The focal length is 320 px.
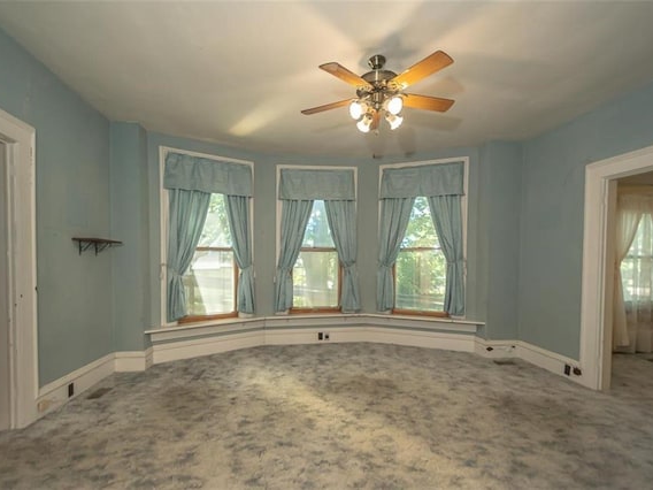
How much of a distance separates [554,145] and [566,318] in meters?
1.85

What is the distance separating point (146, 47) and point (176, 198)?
1848 mm

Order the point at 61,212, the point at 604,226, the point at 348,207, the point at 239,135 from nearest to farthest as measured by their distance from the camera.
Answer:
the point at 61,212 → the point at 604,226 → the point at 239,135 → the point at 348,207

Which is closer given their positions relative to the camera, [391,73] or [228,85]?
[391,73]

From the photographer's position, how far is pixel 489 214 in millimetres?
4035

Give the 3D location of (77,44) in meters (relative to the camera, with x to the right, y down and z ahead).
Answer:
(-1.66, -1.34, 2.12)

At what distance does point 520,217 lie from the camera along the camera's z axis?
4039mm

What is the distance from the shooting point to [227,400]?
8.95 ft

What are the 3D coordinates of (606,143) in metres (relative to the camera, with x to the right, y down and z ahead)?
(2.56, -0.93, 3.02)

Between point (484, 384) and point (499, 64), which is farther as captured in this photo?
point (484, 384)

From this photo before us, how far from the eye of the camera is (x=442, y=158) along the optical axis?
4.35m

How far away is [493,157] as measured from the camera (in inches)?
157

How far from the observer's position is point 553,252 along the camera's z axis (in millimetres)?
3596

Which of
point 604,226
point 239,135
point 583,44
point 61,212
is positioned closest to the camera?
point 583,44

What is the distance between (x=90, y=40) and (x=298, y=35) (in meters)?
1.37

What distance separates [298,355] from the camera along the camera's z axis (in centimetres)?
395

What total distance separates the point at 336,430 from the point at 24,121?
310 centimetres

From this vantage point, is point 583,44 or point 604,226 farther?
point 604,226

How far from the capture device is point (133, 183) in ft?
11.2

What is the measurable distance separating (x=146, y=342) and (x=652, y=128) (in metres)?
5.05

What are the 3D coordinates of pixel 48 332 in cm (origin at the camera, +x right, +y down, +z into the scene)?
(-215, 68, 246)

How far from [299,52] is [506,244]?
3285mm

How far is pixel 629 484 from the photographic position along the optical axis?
1827mm
